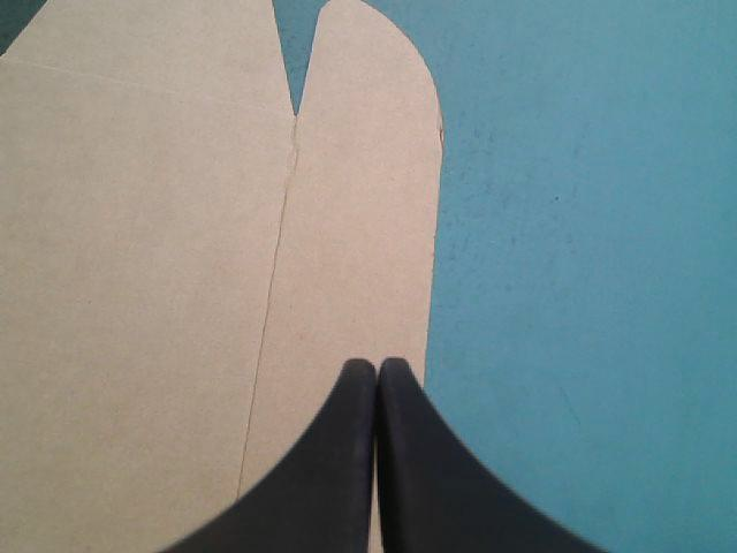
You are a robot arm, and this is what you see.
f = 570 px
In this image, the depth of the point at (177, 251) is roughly 347 millimetres.
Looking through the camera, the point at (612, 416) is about 355 millimetres away.
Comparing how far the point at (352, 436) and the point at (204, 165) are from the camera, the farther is the point at (204, 165).
